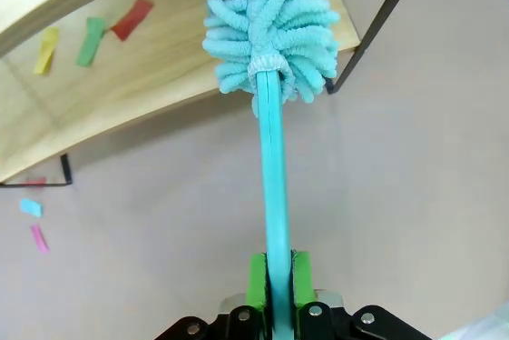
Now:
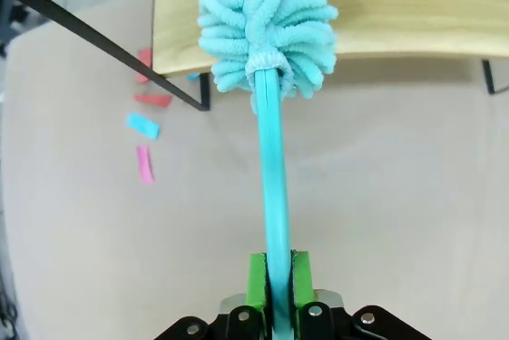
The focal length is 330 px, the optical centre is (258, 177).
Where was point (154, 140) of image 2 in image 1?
[40, 218]
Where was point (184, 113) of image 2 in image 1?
[56, 190]
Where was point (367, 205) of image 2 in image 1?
[216, 239]
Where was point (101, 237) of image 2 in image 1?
[27, 304]
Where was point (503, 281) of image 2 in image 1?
[394, 280]
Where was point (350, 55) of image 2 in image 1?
[109, 132]
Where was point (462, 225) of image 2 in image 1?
[323, 236]
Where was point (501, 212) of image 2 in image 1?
[369, 213]
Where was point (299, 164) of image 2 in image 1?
[149, 215]
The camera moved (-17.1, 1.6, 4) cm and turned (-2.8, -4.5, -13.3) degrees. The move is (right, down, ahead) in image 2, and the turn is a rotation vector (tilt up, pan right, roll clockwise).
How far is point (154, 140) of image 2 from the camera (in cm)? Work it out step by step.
Same point in image 1: (40, 218)
Lens distortion: too large to triangulate
Estimated depth: about 42.7 cm
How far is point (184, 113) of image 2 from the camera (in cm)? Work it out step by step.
Same point in image 1: (56, 190)
Lens distortion: too large to triangulate
Estimated depth: about 42.1 cm
